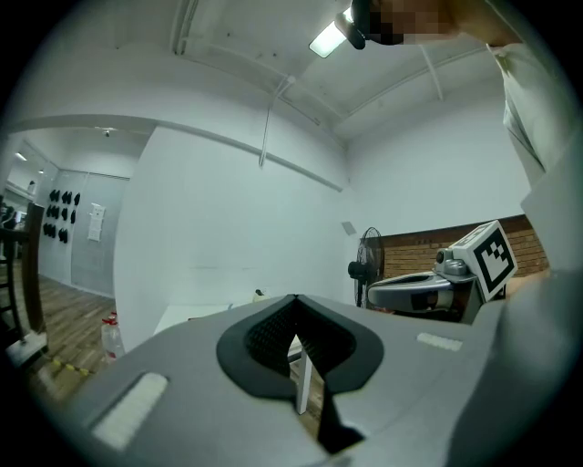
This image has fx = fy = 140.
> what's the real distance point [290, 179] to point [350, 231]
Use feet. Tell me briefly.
Straight-line distance, point [290, 179] to point [350, 231]: 3.4 ft.
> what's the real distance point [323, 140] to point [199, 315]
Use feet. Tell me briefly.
Straight-line distance, point [323, 140] to point [199, 315]: 7.6 ft.
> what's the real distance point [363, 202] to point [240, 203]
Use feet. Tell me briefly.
Straight-line distance, point [363, 202] to point [240, 203]: 5.1 ft.
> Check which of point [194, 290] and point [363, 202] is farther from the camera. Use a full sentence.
Of point [194, 290] and point [363, 202], the one sitting further away is point [363, 202].
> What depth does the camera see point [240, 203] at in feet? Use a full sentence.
The scene depth at point [240, 203] is 3.4 ft.
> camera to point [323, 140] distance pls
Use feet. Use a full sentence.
Point [323, 140] appears at a camera distance of 5.6 ft.
